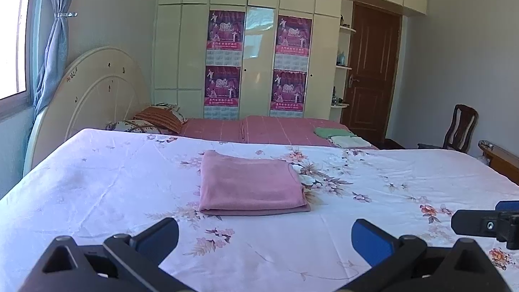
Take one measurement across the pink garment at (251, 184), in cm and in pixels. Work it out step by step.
Actual size ≈ 23.6 cm
Edge pixels: (200, 182), (302, 186)
Size in pixels = √((302 - 200)² + (186 - 182)²) = 102 px
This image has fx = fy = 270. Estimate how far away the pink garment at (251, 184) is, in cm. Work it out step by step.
Distance = focal length · actual size / size in pixels = 270 · 23.6 / 102 = 62.5 cm
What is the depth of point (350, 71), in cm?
330.9
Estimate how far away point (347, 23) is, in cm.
302.1
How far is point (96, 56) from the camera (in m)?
1.262
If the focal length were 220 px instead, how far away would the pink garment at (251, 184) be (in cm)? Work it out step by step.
Distance = focal length · actual size / size in pixels = 220 · 23.6 / 102 = 50.9 cm
